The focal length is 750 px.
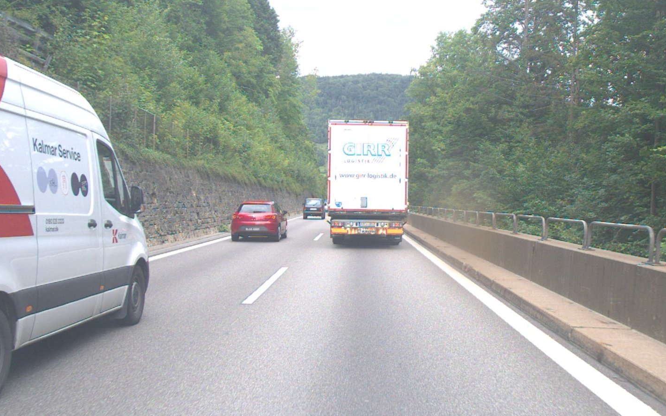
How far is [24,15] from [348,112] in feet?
31.2

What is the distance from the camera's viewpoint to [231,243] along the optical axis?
25519 millimetres

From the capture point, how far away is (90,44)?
86.5 feet

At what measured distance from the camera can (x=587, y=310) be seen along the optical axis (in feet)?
31.2

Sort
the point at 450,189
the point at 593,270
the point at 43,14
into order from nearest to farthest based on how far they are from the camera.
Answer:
1. the point at 593,270
2. the point at 43,14
3. the point at 450,189

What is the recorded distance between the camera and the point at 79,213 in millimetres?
7235

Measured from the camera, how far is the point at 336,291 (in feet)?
41.2

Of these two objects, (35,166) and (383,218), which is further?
(383,218)

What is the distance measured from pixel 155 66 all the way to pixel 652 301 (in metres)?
27.7

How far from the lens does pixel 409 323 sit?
9.34 meters

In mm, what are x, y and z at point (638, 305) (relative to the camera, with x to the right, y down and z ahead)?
(3424, 1041, 8262)

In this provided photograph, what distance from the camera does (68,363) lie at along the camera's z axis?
698 cm

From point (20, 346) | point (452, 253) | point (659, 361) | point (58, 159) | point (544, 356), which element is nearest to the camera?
point (20, 346)

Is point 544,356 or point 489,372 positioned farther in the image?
point 544,356

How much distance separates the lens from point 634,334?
7.82 meters

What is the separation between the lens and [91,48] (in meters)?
25.6

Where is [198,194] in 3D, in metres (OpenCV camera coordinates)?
(-5.45, -0.52, 31.07)

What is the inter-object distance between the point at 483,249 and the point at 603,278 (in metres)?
9.08

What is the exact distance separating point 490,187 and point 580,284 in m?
37.6

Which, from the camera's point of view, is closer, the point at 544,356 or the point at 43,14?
the point at 544,356

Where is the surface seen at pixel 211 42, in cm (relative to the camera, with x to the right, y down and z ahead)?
(-956, -1250, 6010)

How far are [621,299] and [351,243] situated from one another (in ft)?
59.1

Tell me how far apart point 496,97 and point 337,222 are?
3096cm
